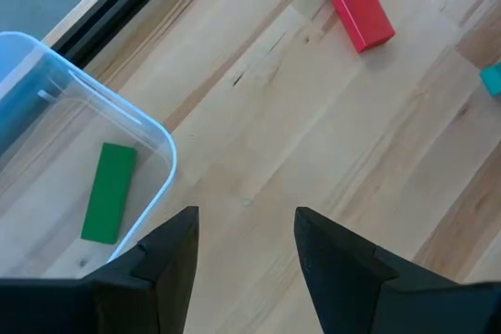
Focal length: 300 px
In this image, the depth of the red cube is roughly 25.8 cm.
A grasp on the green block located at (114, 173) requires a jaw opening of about 2.6 cm.
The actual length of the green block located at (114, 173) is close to 7.6 cm.
